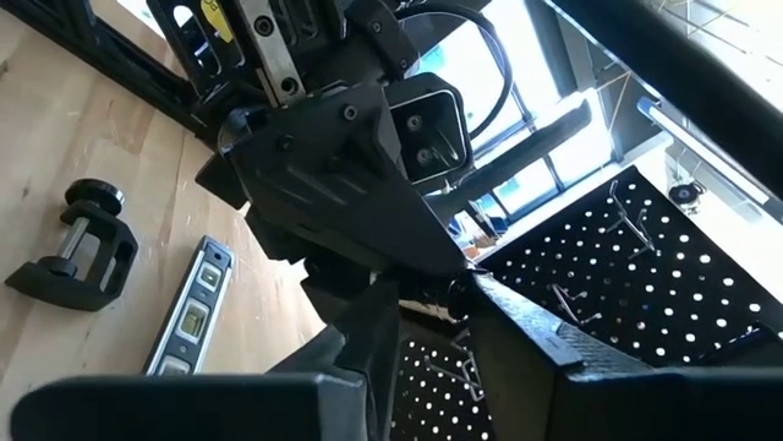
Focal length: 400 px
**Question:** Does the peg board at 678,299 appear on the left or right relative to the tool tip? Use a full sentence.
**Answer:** The peg board at 678,299 is positioned to the gripper's right.

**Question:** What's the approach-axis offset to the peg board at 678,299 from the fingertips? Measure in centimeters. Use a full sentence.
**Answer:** Along the gripper's pointing direction, the peg board at 678,299 lies ahead of the fingertips by 19.3 centimeters.

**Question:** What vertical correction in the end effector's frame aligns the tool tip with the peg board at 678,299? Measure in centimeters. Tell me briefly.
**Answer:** Move the gripper 12.3 centimeters down.

